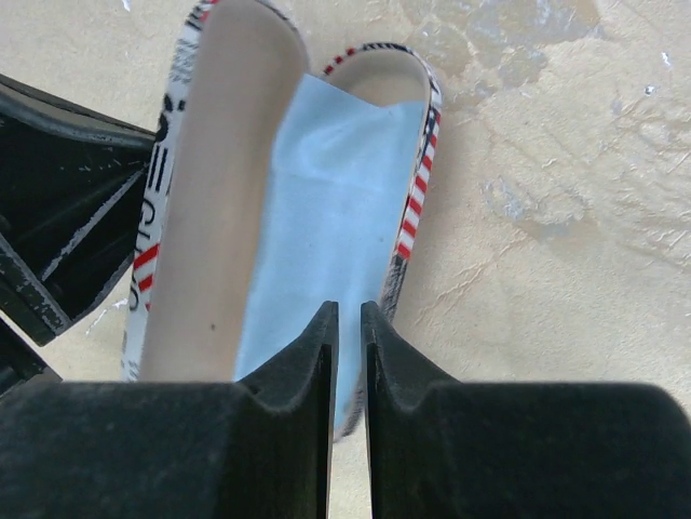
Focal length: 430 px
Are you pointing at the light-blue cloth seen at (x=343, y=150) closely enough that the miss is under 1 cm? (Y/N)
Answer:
N
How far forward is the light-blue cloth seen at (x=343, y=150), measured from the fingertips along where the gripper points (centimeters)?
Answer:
6.2 cm
